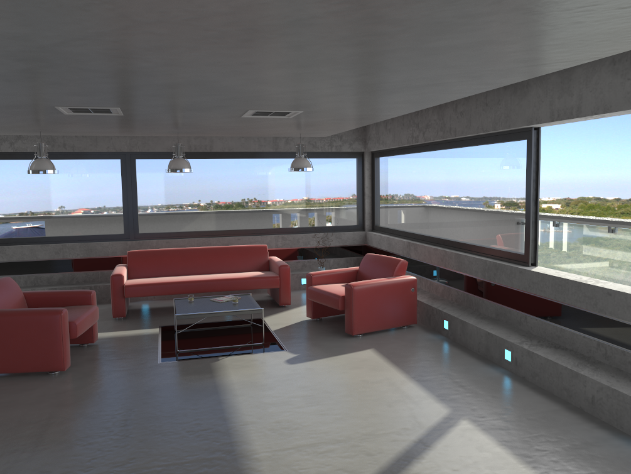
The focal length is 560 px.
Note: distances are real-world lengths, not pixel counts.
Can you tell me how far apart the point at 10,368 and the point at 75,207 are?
165 inches

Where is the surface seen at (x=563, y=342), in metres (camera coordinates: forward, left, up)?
(5.40, -2.40, -1.02)

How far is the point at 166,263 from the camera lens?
28.7 feet

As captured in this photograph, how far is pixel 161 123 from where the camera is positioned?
6.67 meters

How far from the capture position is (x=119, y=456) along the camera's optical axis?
3.96 m

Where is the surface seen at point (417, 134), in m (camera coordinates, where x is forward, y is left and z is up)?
(8.24, -1.51, 1.52)

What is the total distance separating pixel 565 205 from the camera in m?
20.3

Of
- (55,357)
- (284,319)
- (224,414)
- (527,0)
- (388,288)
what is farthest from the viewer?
(284,319)

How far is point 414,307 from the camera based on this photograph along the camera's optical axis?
727cm

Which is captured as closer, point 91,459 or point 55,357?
point 91,459

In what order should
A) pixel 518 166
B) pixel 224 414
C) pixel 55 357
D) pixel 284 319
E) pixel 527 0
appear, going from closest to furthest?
pixel 527 0 → pixel 224 414 → pixel 55 357 → pixel 518 166 → pixel 284 319

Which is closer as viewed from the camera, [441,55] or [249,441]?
[441,55]

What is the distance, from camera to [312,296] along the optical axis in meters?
7.42

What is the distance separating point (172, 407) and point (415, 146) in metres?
5.50

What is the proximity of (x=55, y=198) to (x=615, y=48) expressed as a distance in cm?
850

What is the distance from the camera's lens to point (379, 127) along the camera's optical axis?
966 centimetres

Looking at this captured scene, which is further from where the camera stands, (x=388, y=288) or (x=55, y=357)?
(x=388, y=288)

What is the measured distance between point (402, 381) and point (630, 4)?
3.85 m

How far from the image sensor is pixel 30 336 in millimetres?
5579

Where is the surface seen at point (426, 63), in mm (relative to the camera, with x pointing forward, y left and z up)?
(3469, -688, 1078)

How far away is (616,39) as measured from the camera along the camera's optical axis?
294 cm

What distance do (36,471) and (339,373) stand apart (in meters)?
2.83

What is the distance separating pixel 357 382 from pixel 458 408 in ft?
3.35
